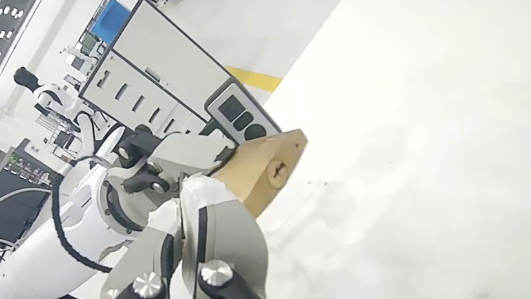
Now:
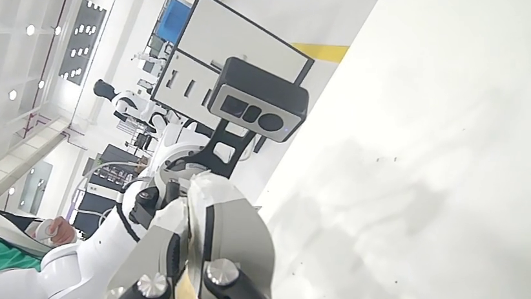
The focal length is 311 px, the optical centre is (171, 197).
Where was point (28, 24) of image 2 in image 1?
out of view
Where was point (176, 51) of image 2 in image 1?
[110, 51]
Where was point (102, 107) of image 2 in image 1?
[21, 97]
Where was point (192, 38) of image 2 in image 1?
[129, 42]
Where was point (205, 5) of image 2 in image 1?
[145, 12]
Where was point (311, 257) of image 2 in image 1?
hidden
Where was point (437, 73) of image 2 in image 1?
[367, 110]
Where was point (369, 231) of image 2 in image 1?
[302, 252]
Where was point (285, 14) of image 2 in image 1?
[216, 37]
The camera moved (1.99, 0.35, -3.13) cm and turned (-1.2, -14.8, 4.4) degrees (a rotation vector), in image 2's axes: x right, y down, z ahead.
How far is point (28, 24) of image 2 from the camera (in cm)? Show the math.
In image 1: out of view, so can't triangulate
Depth by eye ≈ 488.5 cm
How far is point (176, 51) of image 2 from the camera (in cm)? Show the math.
In image 1: (110, 51)
Lens distortion: small
With the camera's turn undone = (110, 51) rotated by (1.2, 14.8, -4.4) degrees = (180, 48)
Parallax in x = 180 - 176 = 4 px, too small to triangulate
Depth by eye ≈ 180.3 cm
